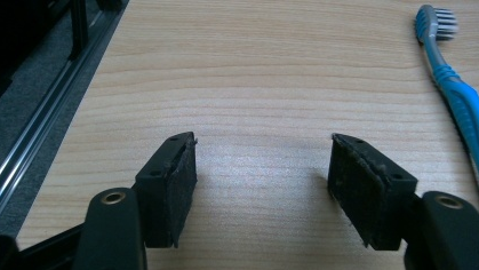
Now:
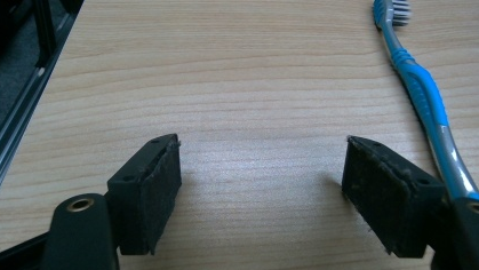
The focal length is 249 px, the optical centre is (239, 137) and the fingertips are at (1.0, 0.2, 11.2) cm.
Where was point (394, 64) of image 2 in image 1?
[436, 80]
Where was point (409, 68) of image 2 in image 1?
[453, 85]
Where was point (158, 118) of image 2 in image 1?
[196, 119]
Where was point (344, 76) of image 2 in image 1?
[383, 89]
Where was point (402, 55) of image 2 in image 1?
[446, 72]
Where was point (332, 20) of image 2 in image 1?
[371, 31]
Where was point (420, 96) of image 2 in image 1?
[464, 116]
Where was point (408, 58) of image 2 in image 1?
[452, 76]
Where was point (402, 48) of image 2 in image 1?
[446, 64]
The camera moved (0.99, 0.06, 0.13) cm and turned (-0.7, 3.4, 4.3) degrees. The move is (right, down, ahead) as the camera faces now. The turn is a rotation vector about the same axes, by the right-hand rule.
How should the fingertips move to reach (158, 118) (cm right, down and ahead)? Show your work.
Same point in image 1: (196, 119)
Lens distortion: small
With the camera's turn undone = (196, 119) rotated by (0.7, -3.4, -4.3) degrees = (179, 120)
Parallax in x = 179 - 158 = 21 px
Pixels from centre = 179 - 239 = -60 px
Depth = (focal length * move right - pixels from centre * move ahead) / parallax = (249 * 0.99 - (-60) * 0.13) / 21 = (246.51 - (-7.8)) / 21 = 254.31 / 21 = 12.1 cm
Right of the camera = (x - centre x) * depth / focal length = (158 - 239) * 12.1 / 249 = -3.9 cm
Down from the camera = (y - centre y) * depth / focal length = (118 - 137) * 12.1 / 249 = -0.9 cm
Offset = (right, down, depth) - fingertips = (-3.9, -0.9, 12.1) - (1.0, 0.2, 11.2) = (-4.9, -1.1, 0.9) cm
Between the fingers? maybe
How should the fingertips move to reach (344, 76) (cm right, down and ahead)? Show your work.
Same point in image 1: (383, 89)
Lens distortion: small
With the camera's turn undone = (383, 89) rotated by (0.7, -3.4, -4.3) degrees = (360, 78)
Parallax in x = 360 - 344 = 16 px
Pixels from centre = 360 - 239 = 121 px
Depth = (focal length * move right - pixels from centre * move ahead) / parallax = (249 * 0.99 - 121 * 0.13) / 16 = (246.51 - 15.73) / 16 = 230.78 / 16 = 14.4 cm
Right of the camera = (x - centre x) * depth / focal length = (344 - 239) * 14.4 / 249 = 6.1 cm
Down from the camera = (y - centre y) * depth / focal length = (76 - 137) * 14.4 / 249 = -3.5 cm
Offset = (right, down, depth) - fingertips = (6.1, -3.5, 14.4) - (1.0, 0.2, 11.2) = (5.1, -3.7, 3.2) cm
Between the fingers? no
